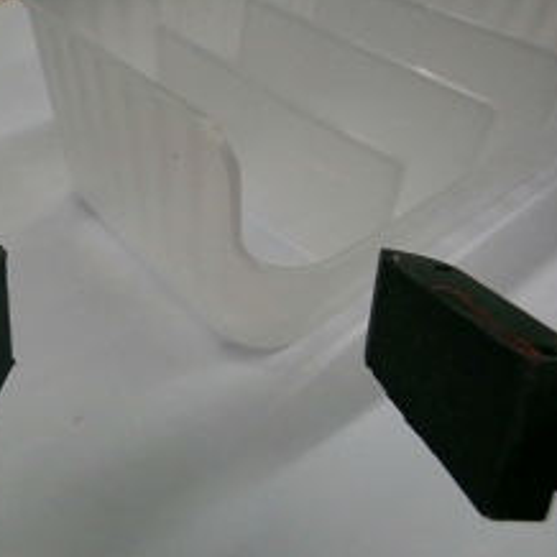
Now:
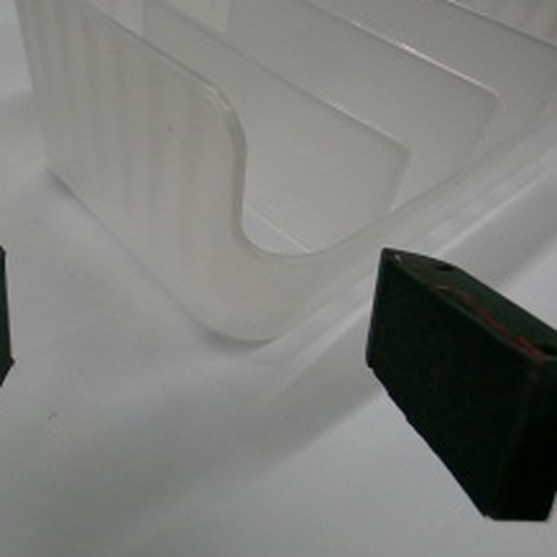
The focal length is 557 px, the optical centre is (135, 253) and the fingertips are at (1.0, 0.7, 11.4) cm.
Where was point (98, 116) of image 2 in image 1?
[113, 144]
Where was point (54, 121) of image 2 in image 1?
[76, 148]
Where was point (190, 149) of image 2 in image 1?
[192, 174]
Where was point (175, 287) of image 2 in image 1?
[190, 299]
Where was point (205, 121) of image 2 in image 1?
[203, 149]
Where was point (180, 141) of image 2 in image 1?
[183, 167]
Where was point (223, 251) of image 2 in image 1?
[228, 266]
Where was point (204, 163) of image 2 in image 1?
[205, 186]
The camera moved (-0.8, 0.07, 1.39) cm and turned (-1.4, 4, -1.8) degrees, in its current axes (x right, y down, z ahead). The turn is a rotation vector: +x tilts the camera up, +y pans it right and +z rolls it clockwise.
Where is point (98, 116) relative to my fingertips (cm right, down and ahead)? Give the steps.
Match in image 1: (113, 144)
Lens distortion: small
Corrected for the turn = (113, 144) rotated by (1.4, -4, 1.8) degrees = (77, 128)
Parallax in x = 77 - 98 = -21 px
Pixels from centre = 77 - 135 = -58 px
Depth = (focal length * move right - pixels from centre * move ahead) / parallax = (557 * (-0.8) - (-58) * 1.39) / (-21) = (-445.6 - (-80.62)) / (-21) = -364.98 / (-21) = 17.4 cm
Right of the camera = (x - centre x) * depth / focal length = (98 - 135) * 17.4 / 557 = -1.2 cm
Down from the camera = (y - centre y) * depth / focal length = (116 - 253) * 17.4 / 557 = -4.3 cm
Offset = (right, down, depth) - fingertips = (-1.2, -4.3, 17.4) - (1.0, 0.7, 11.4) = (-2.2, -5.0, 6.0) cm
Is that point where the fingertips would close? no
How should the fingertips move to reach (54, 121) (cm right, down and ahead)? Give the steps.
Match in image 1: (76, 148)
Lens distortion: small
Corrected for the turn = (76, 148) rotated by (1.4, -4, 1.8) degrees = (40, 130)
Parallax in x = 40 - 54 = -14 px
Pixels from centre = 40 - 135 = -95 px
Depth = (focal length * move right - pixels from centre * move ahead) / parallax = (557 * (-0.8) - (-95) * 1.39) / (-14) = (-445.6 - (-132.05)) / (-14) = -313.55 / (-14) = 22.4 cm
Right of the camera = (x - centre x) * depth / focal length = (54 - 135) * 22.4 / 557 = -3.3 cm
Down from the camera = (y - centre y) * depth / focal length = (121 - 253) * 22.4 / 557 = -5.3 cm
Offset = (right, down, depth) - fingertips = (-3.3, -5.3, 22.4) - (1.0, 0.7, 11.4) = (-4.3, -6.0, 11.0) cm
Is that point where the fingertips would close? no
